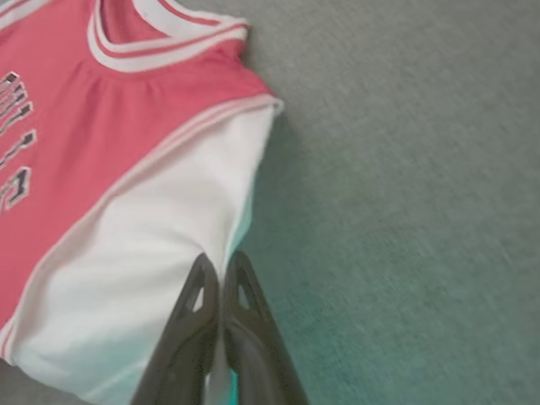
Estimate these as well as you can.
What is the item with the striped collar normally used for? Wearing on the upper body
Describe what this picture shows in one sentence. A dark two-fingered gripper holds the edge of a white sleeve on a red and white shirt that lies on a plain grey-green surface.
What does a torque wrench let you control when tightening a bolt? How tightly it is turned
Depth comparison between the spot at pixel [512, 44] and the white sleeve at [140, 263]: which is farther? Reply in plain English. The spot at pixel [512, 44], I'd say.
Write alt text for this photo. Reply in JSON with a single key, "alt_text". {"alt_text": "A robot gripper pinching the white sleeve of a red shirt on a grey-green surface"}
